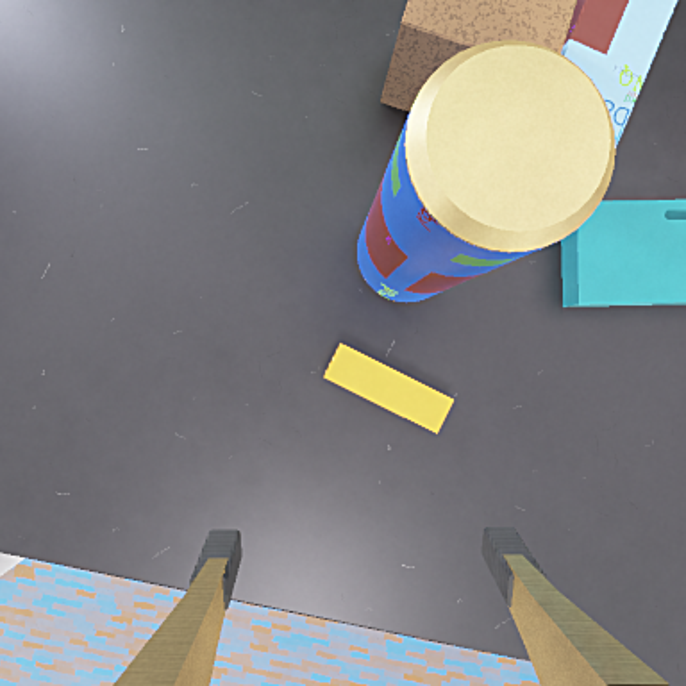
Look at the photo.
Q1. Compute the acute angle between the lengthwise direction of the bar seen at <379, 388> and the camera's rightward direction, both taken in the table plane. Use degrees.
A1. 26

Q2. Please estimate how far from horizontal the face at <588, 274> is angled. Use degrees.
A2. 1

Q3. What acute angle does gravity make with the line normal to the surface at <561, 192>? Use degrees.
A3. 0

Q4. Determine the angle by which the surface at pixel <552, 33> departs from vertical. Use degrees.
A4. 90

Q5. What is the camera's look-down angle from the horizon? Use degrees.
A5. 86

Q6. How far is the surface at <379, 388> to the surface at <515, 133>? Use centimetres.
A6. 14.6

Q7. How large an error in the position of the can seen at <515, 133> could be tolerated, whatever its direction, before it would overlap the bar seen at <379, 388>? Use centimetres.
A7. 3.3

